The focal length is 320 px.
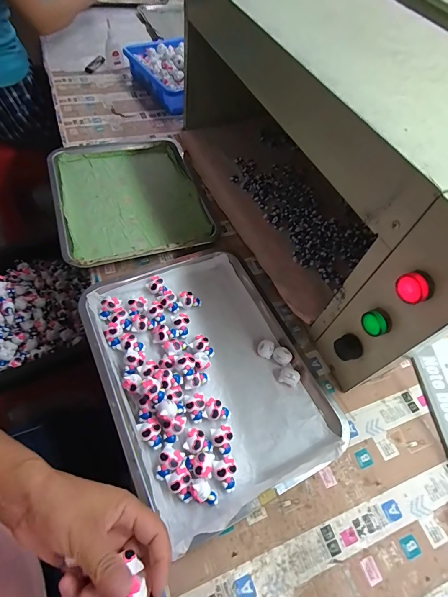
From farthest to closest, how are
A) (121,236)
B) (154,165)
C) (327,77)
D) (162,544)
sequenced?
1. (154,165)
2. (121,236)
3. (327,77)
4. (162,544)

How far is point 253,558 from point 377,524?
149 millimetres

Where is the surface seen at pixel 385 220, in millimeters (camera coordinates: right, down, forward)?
(152, -73, 306)

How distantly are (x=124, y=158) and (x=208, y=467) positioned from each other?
60.5 centimetres

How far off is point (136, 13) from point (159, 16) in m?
0.085

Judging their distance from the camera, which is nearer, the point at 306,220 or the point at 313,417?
the point at 313,417

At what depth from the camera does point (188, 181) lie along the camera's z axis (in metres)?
0.630

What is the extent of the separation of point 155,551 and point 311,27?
0.604 meters

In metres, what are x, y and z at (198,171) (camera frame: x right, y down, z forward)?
(-0.052, -0.261, 0.666)

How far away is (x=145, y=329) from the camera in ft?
1.469

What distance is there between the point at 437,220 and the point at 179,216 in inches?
16.43

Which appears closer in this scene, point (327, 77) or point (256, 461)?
point (327, 77)

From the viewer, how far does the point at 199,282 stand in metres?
0.513

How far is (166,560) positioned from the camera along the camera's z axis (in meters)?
0.262

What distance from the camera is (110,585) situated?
229 mm

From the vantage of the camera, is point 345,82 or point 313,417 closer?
point 345,82

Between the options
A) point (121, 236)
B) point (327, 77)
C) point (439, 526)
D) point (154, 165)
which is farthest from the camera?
point (154, 165)

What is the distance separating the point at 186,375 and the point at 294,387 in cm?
14.9

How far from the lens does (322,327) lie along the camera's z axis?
447mm

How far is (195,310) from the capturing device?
1.584 feet

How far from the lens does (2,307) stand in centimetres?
60.7

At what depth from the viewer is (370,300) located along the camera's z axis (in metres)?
0.353

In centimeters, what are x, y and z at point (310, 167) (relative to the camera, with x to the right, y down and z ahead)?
(18.5, -28.1, 69.9)
